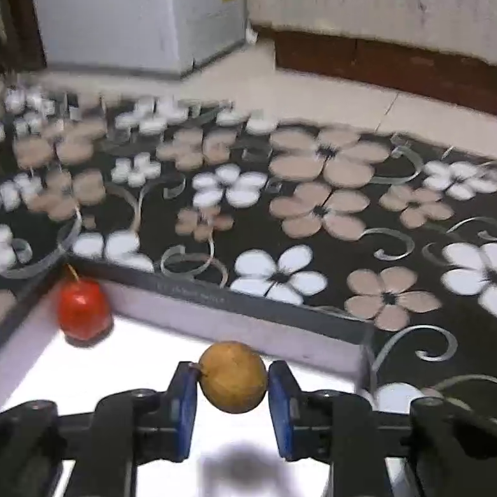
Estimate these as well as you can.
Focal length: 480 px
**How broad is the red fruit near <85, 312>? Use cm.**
It's about 2.8 centimetres across.

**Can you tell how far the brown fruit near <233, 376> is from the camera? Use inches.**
About 5.2 inches.

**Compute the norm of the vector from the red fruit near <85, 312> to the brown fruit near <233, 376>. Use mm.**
approx 142 millimetres

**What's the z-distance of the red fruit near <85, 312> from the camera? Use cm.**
24.9 centimetres.

